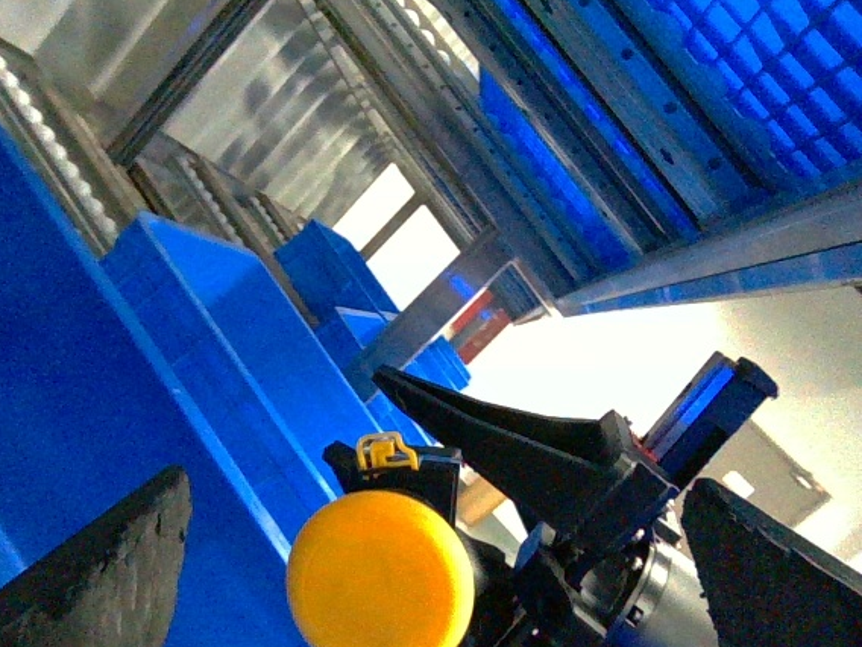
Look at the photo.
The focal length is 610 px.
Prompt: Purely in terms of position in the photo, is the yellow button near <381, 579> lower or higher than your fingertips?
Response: lower

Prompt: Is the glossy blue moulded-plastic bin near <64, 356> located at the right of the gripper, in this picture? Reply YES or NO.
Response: NO

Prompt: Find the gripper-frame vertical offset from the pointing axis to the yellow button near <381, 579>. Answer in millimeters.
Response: down: 39 millimeters

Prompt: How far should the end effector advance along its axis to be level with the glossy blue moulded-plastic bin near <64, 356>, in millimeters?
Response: 283 millimeters

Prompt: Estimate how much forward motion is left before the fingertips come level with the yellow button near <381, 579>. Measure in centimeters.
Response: 1.4 centimeters

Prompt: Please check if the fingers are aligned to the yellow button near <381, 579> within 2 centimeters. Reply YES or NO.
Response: NO

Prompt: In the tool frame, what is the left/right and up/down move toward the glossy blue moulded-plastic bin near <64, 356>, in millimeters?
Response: left: 222 millimeters, down: 134 millimeters

